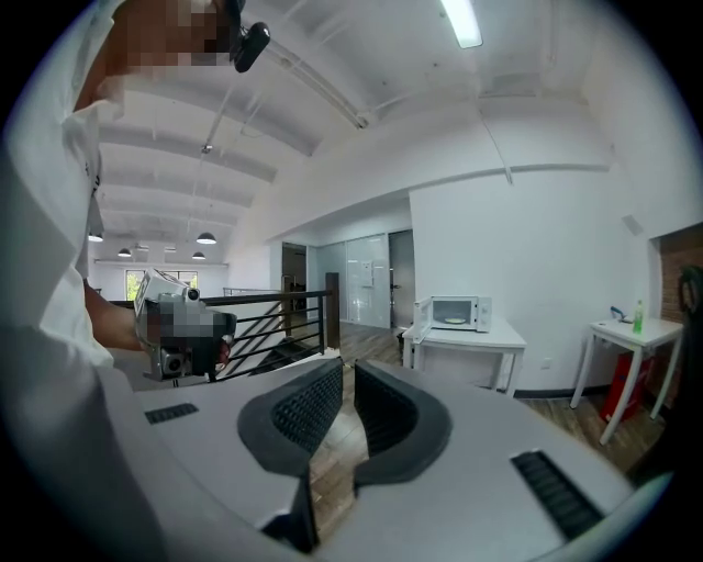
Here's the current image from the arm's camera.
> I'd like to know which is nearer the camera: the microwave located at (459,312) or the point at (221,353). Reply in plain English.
The closer one is the point at (221,353).
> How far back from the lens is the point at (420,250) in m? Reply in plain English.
The camera is 1.7 meters from the point at (420,250).
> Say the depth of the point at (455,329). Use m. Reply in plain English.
Roughly 1.1 meters from the viewpoint.
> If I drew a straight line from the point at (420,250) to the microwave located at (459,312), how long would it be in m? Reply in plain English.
Estimated: 0.8 meters.
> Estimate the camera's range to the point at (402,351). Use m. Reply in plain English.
The point at (402,351) sits about 2.7 meters away.
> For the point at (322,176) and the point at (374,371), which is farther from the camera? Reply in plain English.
The more distant is the point at (322,176).
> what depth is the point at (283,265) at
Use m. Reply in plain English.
It's roughly 4.8 meters from the lens.
